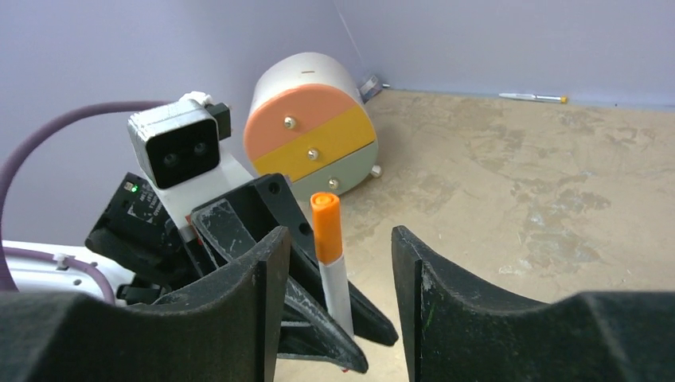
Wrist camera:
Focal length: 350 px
Under 2.8 centimetres from my fingertips to the yellow-ended pen at x=324, y=200? Return a boolean.
true
